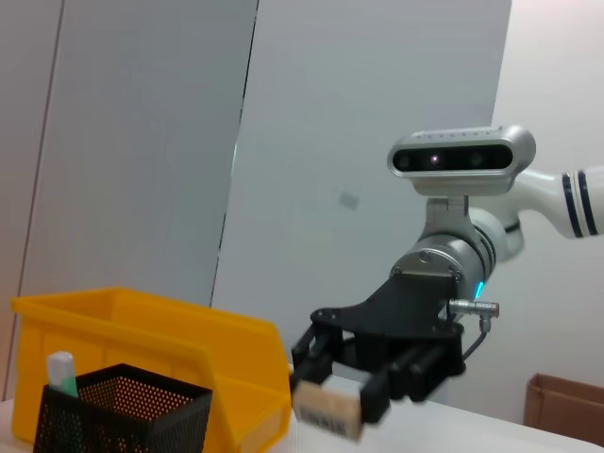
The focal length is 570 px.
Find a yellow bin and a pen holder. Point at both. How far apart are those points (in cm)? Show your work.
Yellow bin: pixel (225, 353), depth ≈ 56.2 cm
Pen holder: pixel (78, 424), depth ≈ 31.7 cm
Difference in the image plane ≈ 5.2 cm
Depth difference = 56.2 - 31.7 = 24.5 cm
Total distance = √(difference in the image plane² + depth difference²) = √(5.2² + 24.5²) = 25.0 cm
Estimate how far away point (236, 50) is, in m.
0.902
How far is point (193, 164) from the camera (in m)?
0.838
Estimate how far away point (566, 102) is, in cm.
264.9
